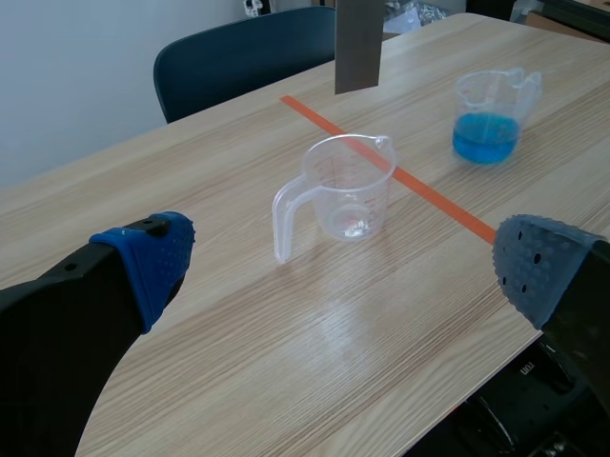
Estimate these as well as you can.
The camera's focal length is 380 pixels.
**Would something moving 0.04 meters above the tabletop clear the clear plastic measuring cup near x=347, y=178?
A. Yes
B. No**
B.

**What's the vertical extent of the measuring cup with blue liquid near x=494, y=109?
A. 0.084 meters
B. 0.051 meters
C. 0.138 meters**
A.

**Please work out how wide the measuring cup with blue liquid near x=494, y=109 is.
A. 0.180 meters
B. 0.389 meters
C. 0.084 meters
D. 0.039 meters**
C.

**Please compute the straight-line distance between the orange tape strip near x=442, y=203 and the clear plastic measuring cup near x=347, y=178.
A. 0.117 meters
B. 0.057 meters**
A.

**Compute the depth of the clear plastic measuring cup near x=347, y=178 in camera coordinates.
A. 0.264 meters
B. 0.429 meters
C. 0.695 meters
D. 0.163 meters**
B.

